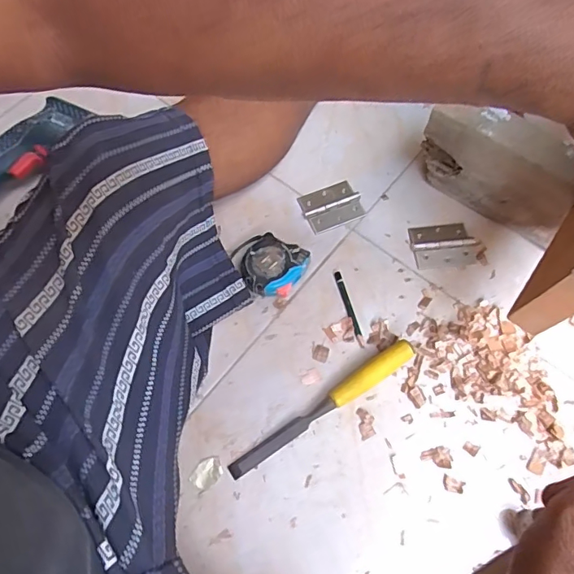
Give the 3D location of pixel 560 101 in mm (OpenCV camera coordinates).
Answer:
(108, -73, 192)

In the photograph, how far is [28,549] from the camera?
0.829ft

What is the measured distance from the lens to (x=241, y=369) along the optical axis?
21.85 inches

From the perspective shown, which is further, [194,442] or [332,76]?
[194,442]

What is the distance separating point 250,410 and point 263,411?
1.5 cm

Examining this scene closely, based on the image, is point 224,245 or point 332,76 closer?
point 332,76

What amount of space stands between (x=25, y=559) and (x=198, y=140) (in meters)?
0.400

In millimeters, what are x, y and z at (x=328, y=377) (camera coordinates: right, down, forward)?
(47, 103, 552)

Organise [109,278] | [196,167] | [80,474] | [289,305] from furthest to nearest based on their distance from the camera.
[289,305] > [196,167] > [109,278] > [80,474]

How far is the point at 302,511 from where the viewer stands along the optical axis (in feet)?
1.627

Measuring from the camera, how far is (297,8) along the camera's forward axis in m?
0.179

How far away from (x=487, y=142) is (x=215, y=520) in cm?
51.1

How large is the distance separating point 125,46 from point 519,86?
15.6 cm

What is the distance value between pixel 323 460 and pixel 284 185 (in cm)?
34.9

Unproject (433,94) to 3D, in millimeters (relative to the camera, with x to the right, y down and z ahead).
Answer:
(63, -83, 211)

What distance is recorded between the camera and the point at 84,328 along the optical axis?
416mm

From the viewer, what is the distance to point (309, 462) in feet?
1.690

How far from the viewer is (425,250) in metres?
0.618

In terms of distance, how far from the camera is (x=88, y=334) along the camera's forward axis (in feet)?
1.364

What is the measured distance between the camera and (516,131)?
56.4cm

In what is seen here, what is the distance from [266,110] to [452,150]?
23.4 centimetres

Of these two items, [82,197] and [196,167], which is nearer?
[82,197]

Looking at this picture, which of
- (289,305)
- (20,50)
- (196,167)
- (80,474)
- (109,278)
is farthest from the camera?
(289,305)
